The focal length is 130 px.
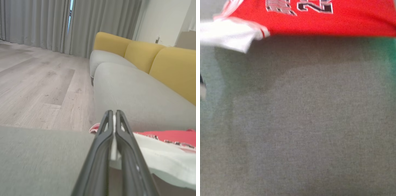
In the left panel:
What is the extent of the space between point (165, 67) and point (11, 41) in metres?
3.30

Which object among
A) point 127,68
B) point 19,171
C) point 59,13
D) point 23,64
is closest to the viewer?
point 19,171

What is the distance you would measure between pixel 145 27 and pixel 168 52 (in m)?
1.64

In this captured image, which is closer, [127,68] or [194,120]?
[194,120]

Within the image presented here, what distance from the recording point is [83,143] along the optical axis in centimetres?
27.6

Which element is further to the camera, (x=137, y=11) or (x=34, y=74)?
(x=137, y=11)

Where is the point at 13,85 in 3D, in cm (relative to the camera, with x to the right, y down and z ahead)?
(-75.2, -10.7, 126.3)

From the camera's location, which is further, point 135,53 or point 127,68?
point 135,53

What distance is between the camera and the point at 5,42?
9.643 ft

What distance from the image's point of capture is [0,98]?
104.4cm

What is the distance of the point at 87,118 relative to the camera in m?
1.02

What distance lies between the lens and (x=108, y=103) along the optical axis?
0.63 meters

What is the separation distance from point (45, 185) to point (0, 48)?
9.333ft

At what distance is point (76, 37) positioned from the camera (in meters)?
3.20

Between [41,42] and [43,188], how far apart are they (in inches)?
138.03

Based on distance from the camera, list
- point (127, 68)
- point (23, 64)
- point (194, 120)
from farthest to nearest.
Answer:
1. point (23, 64)
2. point (127, 68)
3. point (194, 120)

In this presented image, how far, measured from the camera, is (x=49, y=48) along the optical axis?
324.0 cm

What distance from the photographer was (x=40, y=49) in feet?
10.19

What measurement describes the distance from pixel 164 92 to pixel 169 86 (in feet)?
1.22

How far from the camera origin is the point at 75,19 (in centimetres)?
305.1

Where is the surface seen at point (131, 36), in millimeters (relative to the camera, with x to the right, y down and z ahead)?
(826, -1513, 3250)

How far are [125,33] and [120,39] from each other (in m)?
0.94

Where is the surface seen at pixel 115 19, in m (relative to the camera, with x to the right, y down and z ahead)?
(0.391, -1.797, 3.073)
